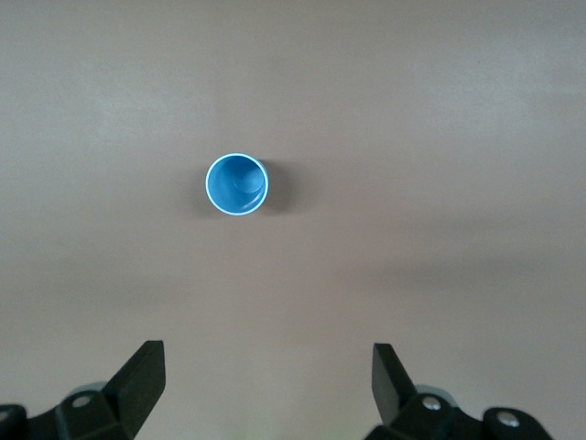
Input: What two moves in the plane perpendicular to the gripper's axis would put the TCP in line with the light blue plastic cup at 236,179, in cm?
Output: It's 7.5 cm left and 8.0 cm up in the gripper's frame.
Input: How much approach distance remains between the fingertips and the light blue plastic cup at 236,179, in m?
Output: Approximately 0.390 m.
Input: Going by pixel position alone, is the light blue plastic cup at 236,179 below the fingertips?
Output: No.
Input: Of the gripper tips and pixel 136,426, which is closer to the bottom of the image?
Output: Pixel 136,426 is nearer the bottom of the image than the gripper tips.
